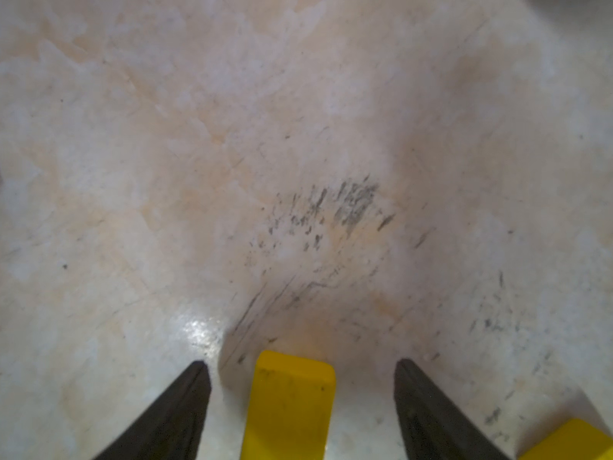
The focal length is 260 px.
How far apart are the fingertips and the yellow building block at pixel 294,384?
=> 0.004m.
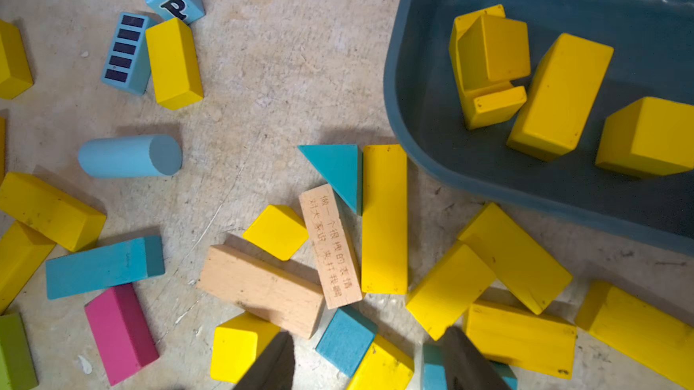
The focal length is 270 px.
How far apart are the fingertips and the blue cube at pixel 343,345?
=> 0.082m.
